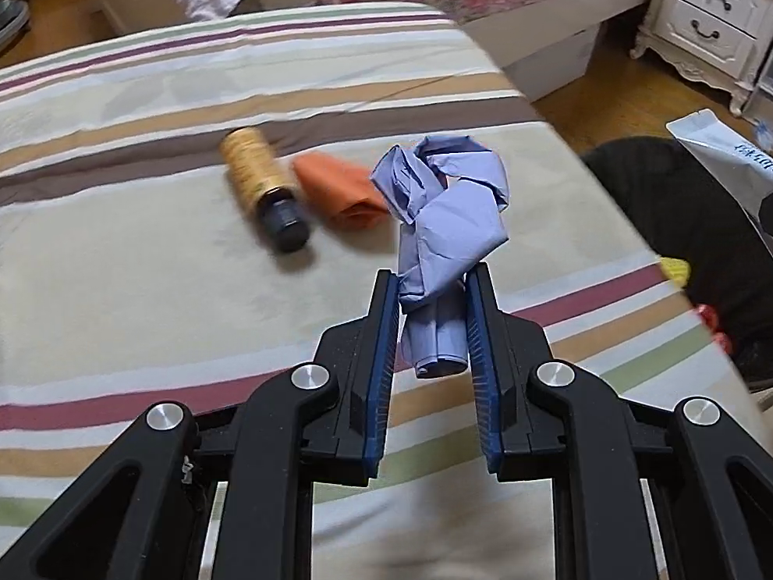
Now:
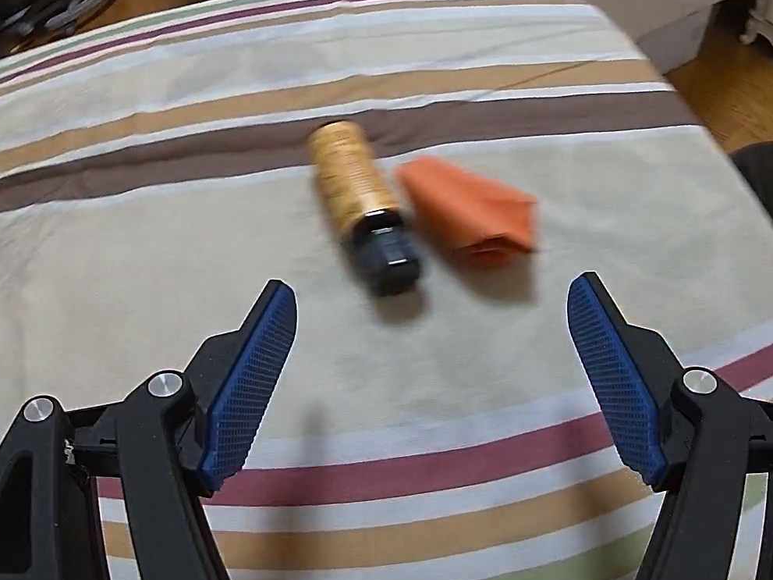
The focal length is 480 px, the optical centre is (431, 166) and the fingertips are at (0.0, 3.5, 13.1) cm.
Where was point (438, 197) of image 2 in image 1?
[321, 179]
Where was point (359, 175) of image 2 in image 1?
[261, 165]
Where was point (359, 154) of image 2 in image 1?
[260, 150]
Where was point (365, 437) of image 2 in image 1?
[274, 353]
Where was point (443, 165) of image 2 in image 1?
[325, 157]
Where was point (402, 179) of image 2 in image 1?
[293, 168]
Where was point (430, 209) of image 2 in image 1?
[315, 188]
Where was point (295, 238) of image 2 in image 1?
[215, 217]
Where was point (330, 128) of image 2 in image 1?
[237, 133]
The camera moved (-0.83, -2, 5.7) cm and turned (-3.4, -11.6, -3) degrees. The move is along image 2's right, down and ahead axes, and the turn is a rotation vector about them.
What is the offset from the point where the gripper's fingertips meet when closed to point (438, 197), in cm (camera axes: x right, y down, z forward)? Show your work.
Match in image 1: (321, 179)
Lens distortion: small
Without the rotation = (321, 179) rotated by (3.4, 11.6, 3) degrees = (420, 147)
Shift in y = 147 - 197 = -50 px
Pixels from centre = 147 - 166 = -19 px
Depth = (focal length * move down - pixels from centre * move ahead) / shift = (480 * (-2) - (-19) * 5.7) / (-50) = (-960 - (-108.3)) / (-50) = -851.7 / (-50) = 17.0 cm
Right of the camera = (x - centre x) * depth / focal length = (438 - 431) * 17.0 / 480 = 0.2 cm
Down from the camera = (y - centre y) * depth / focal length = (197 - 166) * 17.0 / 480 = 1.1 cm
Offset = (right, down, depth) - fingertips = (0.2, 1.1, 17.0) - (0.0, 3.5, 13.1) = (0.2, -2.4, 3.9) cm
Between the fingers? no
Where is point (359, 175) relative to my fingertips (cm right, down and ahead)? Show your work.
Match in image 1: (261, 165)
Lens distortion: small
Without the rotation = (261, 165) rotated by (3.4, 11.6, 3) degrees = (365, 131)
Shift in y = 131 - 175 = -44 px
Pixels from centre = 131 - 166 = -35 px
Depth = (focal length * move down - pixels from centre * move ahead) / shift = (480 * (-2) - (-35) * 5.7) / (-44) = (-960 - (-199.5)) / (-44) = -760.5 / (-44) = 17.3 cm
Right of the camera = (x - centre x) * depth / focal length = (359 - 431) * 17.3 / 480 = -2.6 cm
Down from the camera = (y - centre y) * depth / focal length = (175 - 166) * 17.3 / 480 = 0.3 cm
Offset = (right, down, depth) - fingertips = (-2.6, 0.3, 17.3) - (0.0, 3.5, 13.1) = (-2.6, -3.2, 4.2) cm
Between the fingers? no
